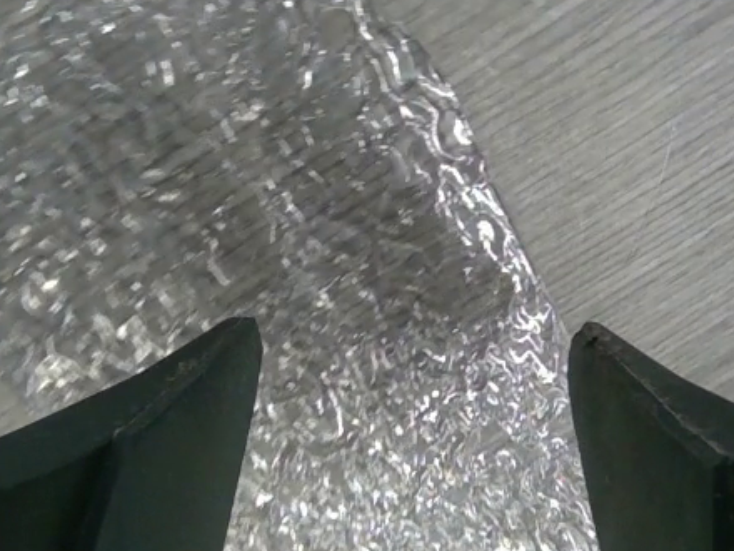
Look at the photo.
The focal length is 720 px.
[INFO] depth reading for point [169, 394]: 0.105m.
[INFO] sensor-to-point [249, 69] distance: 0.155m.
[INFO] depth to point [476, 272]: 0.172m.
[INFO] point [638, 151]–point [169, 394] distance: 0.120m.
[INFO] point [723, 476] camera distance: 0.074m.
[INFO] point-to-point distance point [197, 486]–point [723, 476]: 0.077m.
